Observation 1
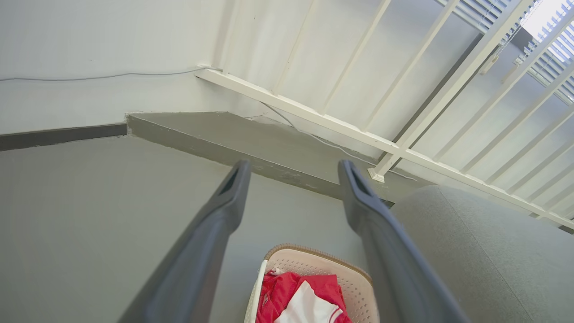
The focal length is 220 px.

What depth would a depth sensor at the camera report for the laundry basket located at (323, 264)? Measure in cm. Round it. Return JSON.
{"value_cm": 51}
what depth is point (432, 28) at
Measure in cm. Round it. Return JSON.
{"value_cm": 68}
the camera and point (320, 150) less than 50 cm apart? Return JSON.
{"value": false}
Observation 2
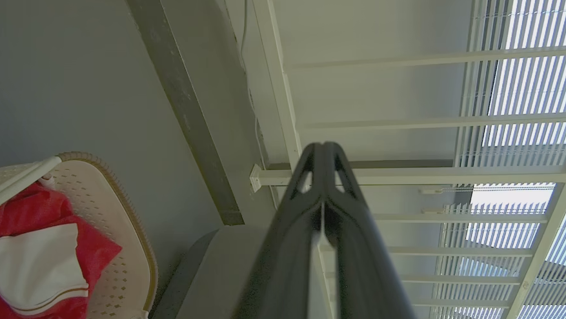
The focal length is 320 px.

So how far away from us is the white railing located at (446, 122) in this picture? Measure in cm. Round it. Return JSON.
{"value_cm": 82}
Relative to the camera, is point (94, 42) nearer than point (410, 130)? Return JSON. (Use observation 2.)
{"value": true}
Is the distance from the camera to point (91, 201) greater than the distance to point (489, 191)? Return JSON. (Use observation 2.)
{"value": false}
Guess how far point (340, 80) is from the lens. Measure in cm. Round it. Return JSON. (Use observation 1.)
{"value_cm": 76}
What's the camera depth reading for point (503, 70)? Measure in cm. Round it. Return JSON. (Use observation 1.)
{"value_cm": 86}
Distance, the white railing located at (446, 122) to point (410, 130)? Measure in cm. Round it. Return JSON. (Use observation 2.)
{"value_cm": 27}
